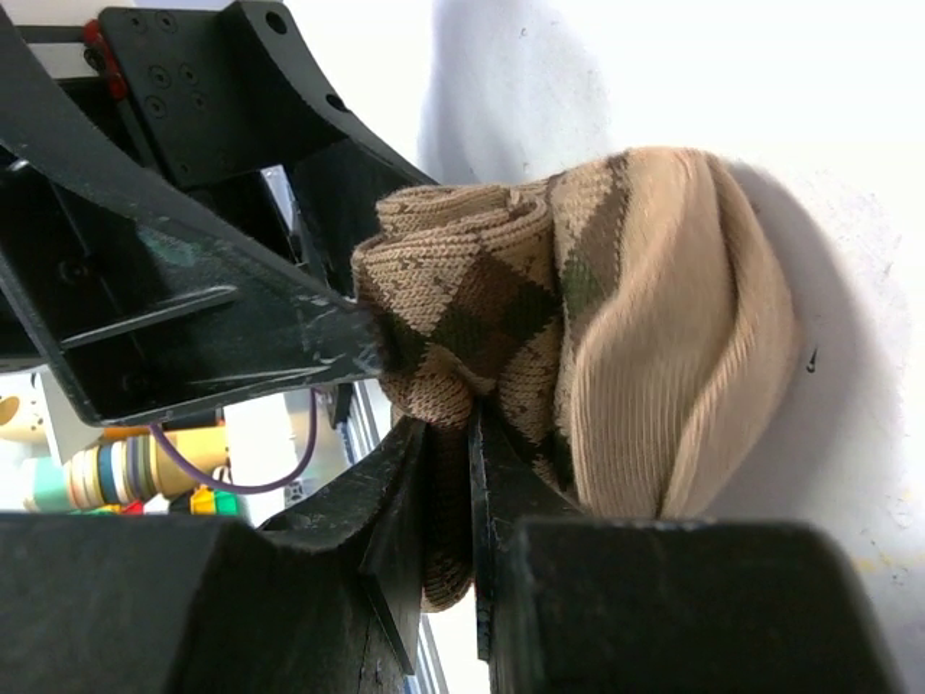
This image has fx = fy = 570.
> Compute the distance between the fingertips and the tan-and-dark-brown argyle sock at pixel (604, 297). Use cm. Just the number.
6.2
